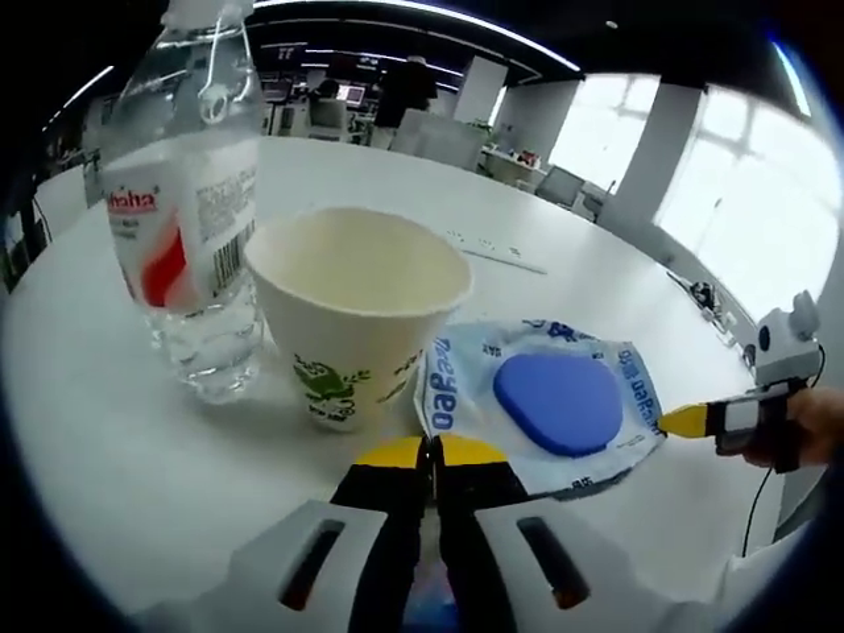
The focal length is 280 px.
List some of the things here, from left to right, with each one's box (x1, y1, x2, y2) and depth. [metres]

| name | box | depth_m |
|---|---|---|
| white paper cup | [245, 208, 472, 431] | 0.119 |
| office chair | [309, 99, 348, 142] | 1.891 |
| computer monitor | [338, 84, 365, 107] | 2.290 |
| office chair | [390, 109, 487, 171] | 1.214 |
| blue oval case | [493, 353, 622, 458] | 0.149 |
| office chair | [535, 166, 603, 223] | 2.395 |

